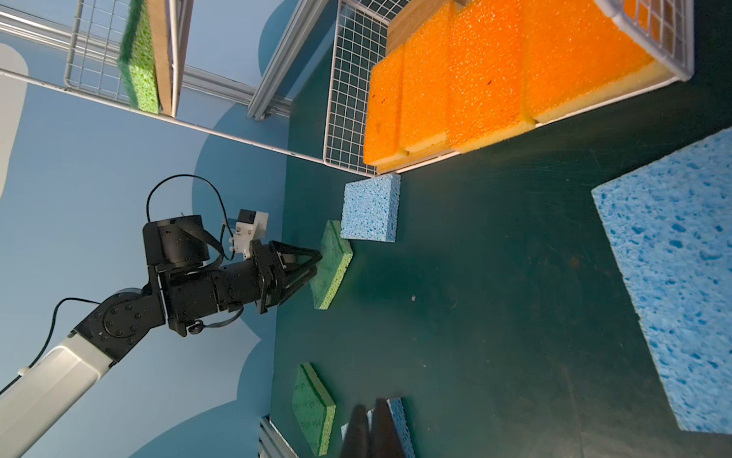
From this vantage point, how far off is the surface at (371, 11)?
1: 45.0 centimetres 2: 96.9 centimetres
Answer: 1
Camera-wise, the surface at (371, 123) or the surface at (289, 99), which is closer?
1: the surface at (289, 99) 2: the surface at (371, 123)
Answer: 2
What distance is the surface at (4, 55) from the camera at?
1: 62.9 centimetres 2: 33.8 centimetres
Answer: 1
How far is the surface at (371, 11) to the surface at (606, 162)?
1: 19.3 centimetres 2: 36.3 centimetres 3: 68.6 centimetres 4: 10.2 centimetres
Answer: 2
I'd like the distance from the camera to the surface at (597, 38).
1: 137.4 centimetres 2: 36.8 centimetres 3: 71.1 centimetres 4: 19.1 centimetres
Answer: 4
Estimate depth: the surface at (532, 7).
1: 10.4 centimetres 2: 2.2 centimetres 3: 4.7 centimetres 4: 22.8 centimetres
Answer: 4
